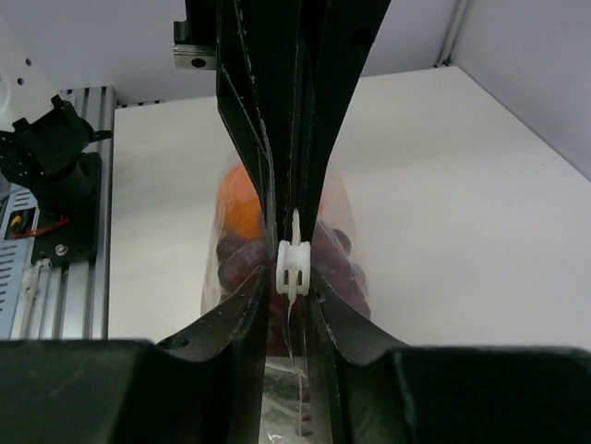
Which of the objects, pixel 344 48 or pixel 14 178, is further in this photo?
pixel 14 178

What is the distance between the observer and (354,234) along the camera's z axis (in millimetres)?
448

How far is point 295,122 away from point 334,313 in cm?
6.3

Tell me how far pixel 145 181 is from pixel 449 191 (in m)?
0.45

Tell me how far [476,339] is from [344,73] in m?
0.37

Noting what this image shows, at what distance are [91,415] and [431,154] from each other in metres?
0.62

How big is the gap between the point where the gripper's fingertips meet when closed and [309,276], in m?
0.03

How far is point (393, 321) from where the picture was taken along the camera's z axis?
0.40m

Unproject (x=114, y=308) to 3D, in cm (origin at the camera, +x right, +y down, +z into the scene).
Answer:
(-19.9, 9.2, 39.6)

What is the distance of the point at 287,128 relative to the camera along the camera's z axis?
12.0 centimetres

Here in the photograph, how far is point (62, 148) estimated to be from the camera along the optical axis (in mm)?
398

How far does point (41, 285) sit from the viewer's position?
0.41 meters

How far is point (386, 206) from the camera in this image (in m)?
0.51

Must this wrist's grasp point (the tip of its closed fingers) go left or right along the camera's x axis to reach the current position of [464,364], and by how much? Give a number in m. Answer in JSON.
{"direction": "right", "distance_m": 0.019}

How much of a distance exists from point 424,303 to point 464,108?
1.457 feet

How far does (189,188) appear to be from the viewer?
0.52 meters

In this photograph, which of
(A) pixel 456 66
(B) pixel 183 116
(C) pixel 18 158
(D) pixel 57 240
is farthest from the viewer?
(A) pixel 456 66

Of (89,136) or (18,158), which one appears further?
(89,136)

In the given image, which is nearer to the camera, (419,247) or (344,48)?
(344,48)

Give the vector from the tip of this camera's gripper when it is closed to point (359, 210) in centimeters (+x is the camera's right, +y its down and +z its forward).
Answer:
(9.2, -4.0, 35.1)

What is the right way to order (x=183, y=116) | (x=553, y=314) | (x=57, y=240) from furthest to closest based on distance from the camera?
(x=183, y=116) > (x=57, y=240) > (x=553, y=314)

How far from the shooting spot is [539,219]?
19.75 inches

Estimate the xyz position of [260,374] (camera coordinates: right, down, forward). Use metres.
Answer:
(-0.011, 0.048, 0.117)

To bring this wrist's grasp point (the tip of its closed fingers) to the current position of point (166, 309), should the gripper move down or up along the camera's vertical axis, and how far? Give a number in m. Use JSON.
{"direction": "down", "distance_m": 0.073}

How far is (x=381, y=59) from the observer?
0.81 metres

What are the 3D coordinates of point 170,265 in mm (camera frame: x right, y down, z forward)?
(-150, 49, 434)

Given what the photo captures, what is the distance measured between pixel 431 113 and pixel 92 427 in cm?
72.5
